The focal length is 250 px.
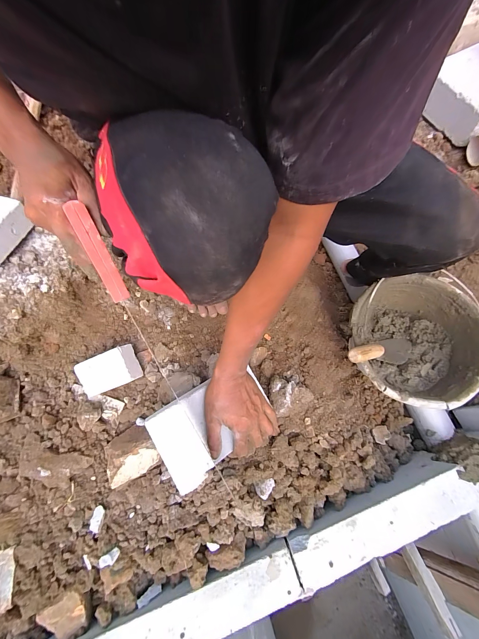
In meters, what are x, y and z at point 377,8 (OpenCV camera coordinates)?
(0.069, -0.155, 0.125)

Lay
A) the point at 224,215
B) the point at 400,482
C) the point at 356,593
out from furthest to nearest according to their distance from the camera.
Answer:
the point at 356,593 → the point at 400,482 → the point at 224,215

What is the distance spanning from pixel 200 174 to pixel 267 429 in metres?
0.387

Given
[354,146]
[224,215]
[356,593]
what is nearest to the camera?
[224,215]

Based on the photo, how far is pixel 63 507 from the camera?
45.5 centimetres

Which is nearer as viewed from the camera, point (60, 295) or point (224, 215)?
point (224, 215)

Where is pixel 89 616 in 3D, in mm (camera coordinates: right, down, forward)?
(-273, 540, 457)

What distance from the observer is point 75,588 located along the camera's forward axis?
1.446 feet

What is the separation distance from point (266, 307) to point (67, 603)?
2.012 feet

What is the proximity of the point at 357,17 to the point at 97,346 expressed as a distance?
60.7cm

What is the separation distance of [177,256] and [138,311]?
449 mm

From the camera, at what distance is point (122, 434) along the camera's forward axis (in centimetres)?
49.2

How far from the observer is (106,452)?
476 millimetres

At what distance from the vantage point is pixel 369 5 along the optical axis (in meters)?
0.125

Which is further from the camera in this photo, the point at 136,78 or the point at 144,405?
the point at 144,405

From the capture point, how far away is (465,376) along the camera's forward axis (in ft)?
1.824

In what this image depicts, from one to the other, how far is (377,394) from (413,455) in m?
0.164

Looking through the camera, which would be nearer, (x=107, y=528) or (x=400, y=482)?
(x=107, y=528)

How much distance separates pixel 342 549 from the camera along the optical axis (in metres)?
0.466

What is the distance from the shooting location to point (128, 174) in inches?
6.07

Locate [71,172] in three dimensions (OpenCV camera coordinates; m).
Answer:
(-0.182, -0.159, 0.273)

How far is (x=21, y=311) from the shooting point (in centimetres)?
46.7

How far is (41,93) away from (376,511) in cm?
75.2
